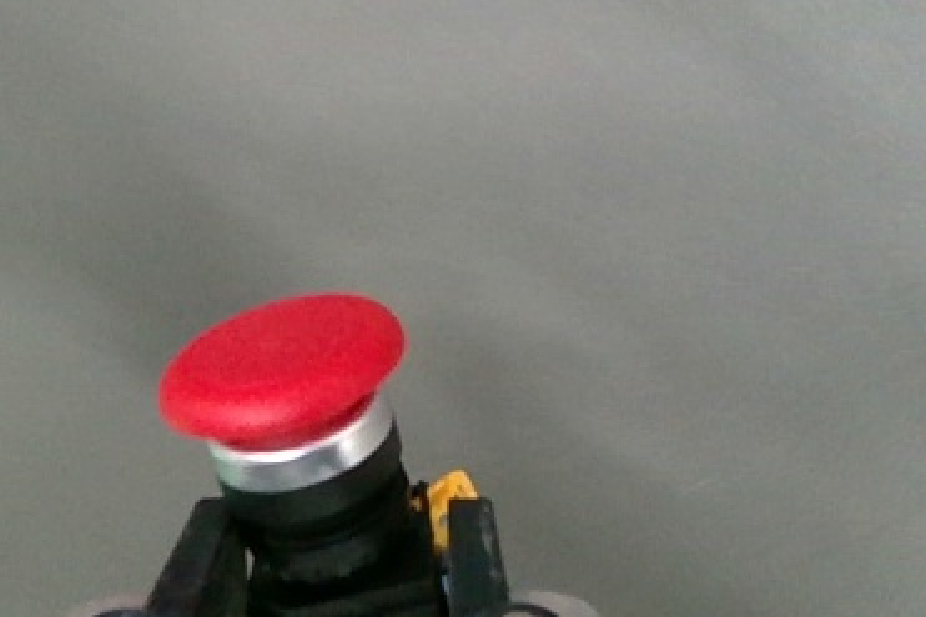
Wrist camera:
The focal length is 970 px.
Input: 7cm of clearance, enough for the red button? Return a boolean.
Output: true
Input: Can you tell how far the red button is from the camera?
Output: 13.7cm
